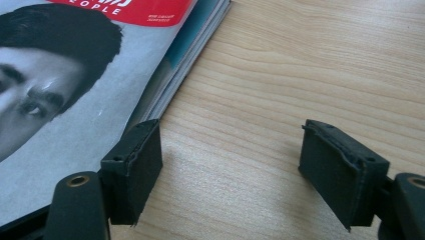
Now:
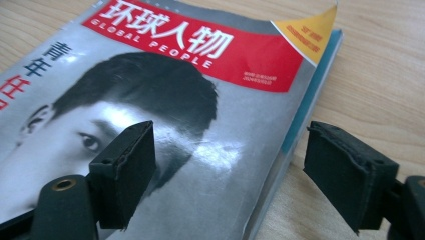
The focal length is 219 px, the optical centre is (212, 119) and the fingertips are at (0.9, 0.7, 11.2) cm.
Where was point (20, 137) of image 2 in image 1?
out of view
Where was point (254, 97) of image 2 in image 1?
[154, 33]
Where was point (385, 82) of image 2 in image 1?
[273, 21]
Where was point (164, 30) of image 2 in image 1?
out of view
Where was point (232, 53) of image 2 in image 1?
[139, 1]
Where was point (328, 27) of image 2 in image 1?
out of view
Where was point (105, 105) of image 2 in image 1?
[8, 50]
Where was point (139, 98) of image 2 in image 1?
[45, 43]
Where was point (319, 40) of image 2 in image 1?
out of view
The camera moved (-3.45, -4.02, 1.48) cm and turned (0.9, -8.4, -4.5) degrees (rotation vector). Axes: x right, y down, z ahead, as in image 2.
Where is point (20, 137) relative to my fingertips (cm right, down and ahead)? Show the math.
Same point in image 1: out of view, so can't triangulate
Estimated depth ≈ 13.4 cm
Right of the camera ≈ -11.9 cm
Down from the camera ≈ 1.1 cm
From the fingertips = (right, down, depth) − fingertips = (-11.9, 1.1, 13.4) − (0.9, 0.7, 11.2) = (-12.8, 0.4, 2.2) cm
Between the fingers? no
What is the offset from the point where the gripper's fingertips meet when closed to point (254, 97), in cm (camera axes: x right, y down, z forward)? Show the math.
Same point in image 1: (154, 33)
Lens distortion: small
Corrected for the turn = (154, 33) rotated by (-0.9, 8.4, 4.5) degrees = (194, 36)
Parallax in y = 36 − 97 = -61 px
Pixels from centre = 36 − 119 = -83 px
Depth = (focal length × move down − pixels from centre × move ahead) / parallax = (219 × (-4.02) − (-83) × 1.48) / (-61) = (-880.38 − (-122.84)) / (-61) = -757.54 / (-61) = 12.4 cm
Right of the camera = (x − centre x) × depth / focal length = (254 − 212) × 12.4 / 219 = 2.4 cm
Down from the camera = (y − centre y) × depth / focal length = (97 − 119) × 12.4 / 219 = -1.2 cm
From the fingertips = (right, down, depth) − fingertips = (2.4, -1.2, 12.4) − (0.9, 0.7, 11.2) = (1.5, -1.9, 1.2) cm
Between the fingers? no
